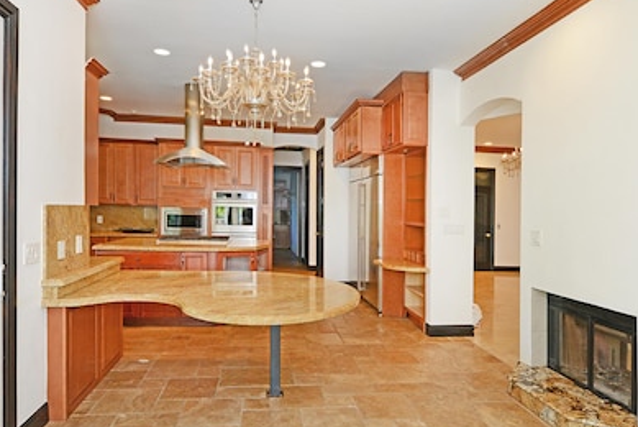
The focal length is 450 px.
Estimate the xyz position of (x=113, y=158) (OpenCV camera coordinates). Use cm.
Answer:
(-329, -86, 734)

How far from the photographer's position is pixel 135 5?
11.7 ft

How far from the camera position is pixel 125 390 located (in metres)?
3.19

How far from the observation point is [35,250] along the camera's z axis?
2.54 meters

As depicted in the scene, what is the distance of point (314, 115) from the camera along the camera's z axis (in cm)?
756

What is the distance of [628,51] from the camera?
2.73m

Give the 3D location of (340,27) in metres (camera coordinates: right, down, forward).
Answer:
(0.18, -1.52, 3.88)

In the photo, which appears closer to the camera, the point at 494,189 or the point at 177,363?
the point at 177,363

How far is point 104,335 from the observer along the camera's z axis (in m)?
3.46

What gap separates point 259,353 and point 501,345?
94.2 inches

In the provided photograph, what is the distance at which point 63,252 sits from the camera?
9.48 ft

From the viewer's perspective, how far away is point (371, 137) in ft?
19.0

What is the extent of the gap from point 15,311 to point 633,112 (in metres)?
3.55

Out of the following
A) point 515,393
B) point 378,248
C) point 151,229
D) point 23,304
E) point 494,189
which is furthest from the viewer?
point 494,189

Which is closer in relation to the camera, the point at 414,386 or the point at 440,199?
the point at 414,386

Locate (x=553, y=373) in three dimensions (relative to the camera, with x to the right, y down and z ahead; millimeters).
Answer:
(1740, 1193, 3295)

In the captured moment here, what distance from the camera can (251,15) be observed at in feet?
12.1

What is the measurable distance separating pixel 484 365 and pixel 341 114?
4.55m

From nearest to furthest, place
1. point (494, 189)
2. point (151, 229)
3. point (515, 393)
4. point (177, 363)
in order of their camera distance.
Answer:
point (515, 393) < point (177, 363) < point (151, 229) < point (494, 189)

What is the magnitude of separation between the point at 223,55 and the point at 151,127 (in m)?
3.64

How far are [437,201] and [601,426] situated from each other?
2730 millimetres

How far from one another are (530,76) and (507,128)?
4.80m

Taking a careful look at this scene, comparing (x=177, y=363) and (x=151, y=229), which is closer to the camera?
(x=177, y=363)
